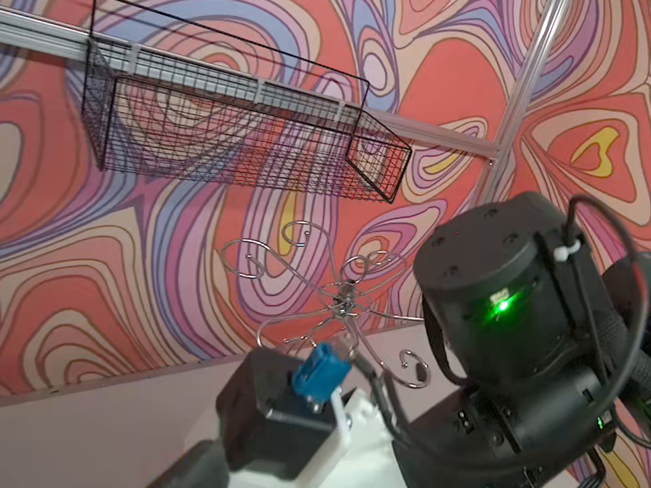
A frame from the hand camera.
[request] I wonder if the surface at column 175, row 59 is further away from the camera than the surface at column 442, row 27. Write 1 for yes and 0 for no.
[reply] 0
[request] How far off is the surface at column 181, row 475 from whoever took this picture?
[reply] 3.3 in
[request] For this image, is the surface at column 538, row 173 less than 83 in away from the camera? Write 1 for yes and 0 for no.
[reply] 1
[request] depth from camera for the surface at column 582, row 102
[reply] 31.7 in
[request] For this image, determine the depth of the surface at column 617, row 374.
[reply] 6.4 in
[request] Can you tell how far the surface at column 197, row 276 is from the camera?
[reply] 31.9 in
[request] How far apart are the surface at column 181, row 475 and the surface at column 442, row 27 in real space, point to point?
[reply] 33.6 in
